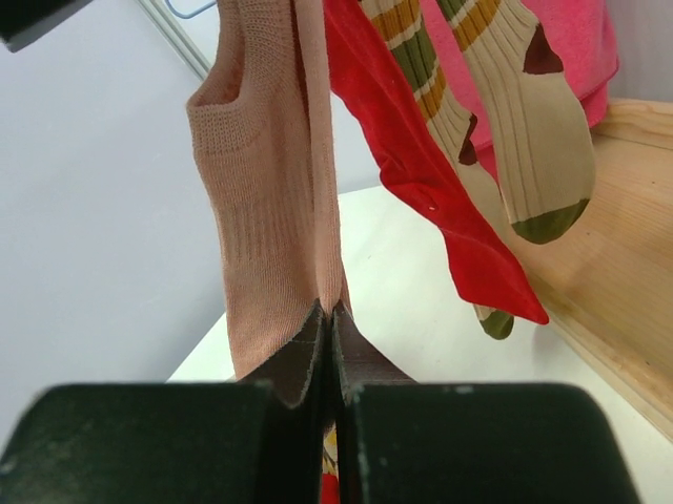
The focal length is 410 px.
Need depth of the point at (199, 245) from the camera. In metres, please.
0.884
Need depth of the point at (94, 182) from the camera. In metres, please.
0.760
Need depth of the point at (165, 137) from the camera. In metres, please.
0.844
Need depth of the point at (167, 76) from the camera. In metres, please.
0.847
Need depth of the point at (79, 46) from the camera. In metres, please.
0.748
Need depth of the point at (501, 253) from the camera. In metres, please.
0.239
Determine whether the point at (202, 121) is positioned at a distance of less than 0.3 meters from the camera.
yep
